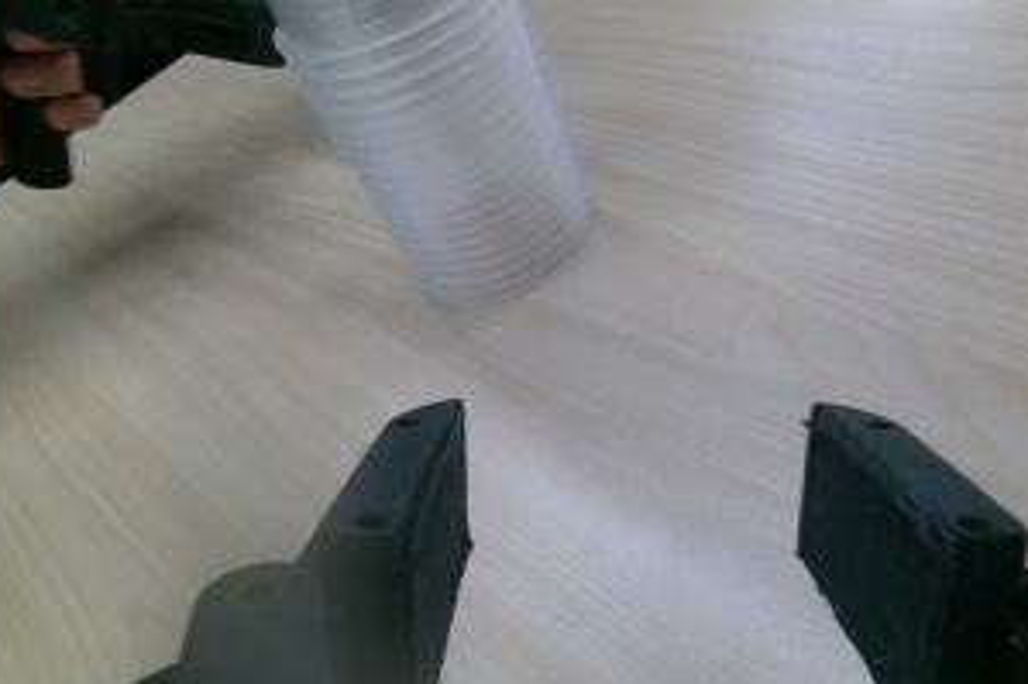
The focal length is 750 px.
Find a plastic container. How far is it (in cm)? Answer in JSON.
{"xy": [421, 73], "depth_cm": 19.7}
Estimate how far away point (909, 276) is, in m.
0.211
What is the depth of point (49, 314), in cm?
34.8
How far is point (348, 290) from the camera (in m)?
0.287
